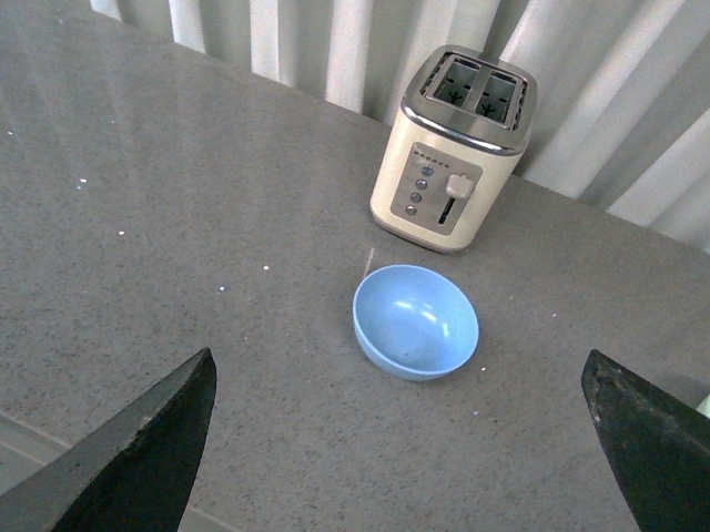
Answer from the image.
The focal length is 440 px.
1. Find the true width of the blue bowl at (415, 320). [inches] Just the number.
5.1
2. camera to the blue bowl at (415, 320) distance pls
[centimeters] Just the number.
51.0
